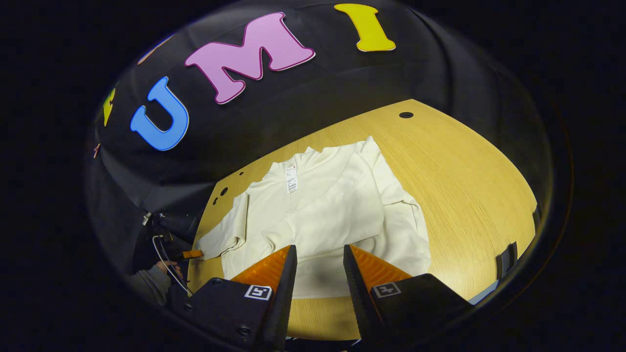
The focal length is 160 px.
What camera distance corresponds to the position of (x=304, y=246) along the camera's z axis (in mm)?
285

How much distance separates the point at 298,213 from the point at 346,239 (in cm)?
13.8

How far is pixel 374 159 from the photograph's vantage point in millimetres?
358

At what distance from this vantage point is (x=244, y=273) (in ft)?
0.286

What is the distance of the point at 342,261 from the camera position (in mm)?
234

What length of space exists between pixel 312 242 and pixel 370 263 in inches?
7.96

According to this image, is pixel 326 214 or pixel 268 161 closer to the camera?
pixel 326 214

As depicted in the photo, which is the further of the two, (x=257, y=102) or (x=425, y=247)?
(x=257, y=102)

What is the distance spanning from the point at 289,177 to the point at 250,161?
1.017 ft

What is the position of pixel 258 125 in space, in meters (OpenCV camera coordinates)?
(-0.208, -0.232, 0.536)

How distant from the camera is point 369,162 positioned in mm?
353

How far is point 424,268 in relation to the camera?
16.0cm

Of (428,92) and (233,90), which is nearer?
(233,90)

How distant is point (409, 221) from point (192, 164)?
0.818 meters

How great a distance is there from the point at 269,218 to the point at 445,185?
433mm

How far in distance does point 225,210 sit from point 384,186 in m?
0.543

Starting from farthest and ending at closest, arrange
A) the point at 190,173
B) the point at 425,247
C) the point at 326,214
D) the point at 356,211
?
the point at 190,173 > the point at 326,214 > the point at 356,211 > the point at 425,247

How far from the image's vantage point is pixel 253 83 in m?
0.384

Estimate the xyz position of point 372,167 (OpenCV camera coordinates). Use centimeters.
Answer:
(13.7, -3.3, 35.0)

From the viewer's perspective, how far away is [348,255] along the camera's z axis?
12.1cm

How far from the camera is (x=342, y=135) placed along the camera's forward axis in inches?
21.50

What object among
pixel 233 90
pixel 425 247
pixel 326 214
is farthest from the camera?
pixel 233 90

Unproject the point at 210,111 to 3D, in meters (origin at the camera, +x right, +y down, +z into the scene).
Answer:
(-0.361, -0.271, 0.415)
